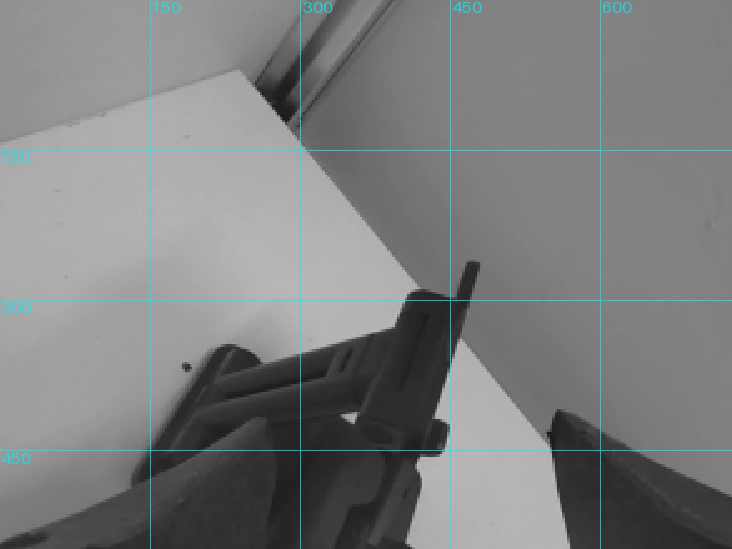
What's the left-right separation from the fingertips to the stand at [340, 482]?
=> 3.2cm left
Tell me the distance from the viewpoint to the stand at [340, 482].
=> roughly 24.5cm
